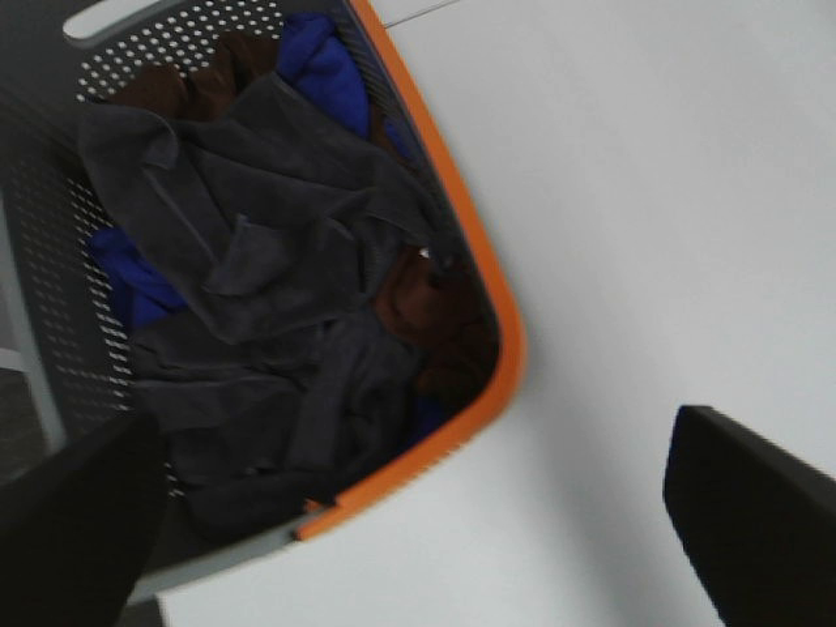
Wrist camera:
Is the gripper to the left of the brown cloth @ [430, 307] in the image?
yes
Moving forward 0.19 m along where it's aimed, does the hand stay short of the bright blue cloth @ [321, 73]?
yes
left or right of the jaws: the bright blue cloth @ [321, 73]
left
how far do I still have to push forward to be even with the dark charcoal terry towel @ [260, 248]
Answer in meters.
0.296 m
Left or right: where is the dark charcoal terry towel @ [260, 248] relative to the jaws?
left
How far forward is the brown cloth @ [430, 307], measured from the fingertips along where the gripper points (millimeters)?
266 mm
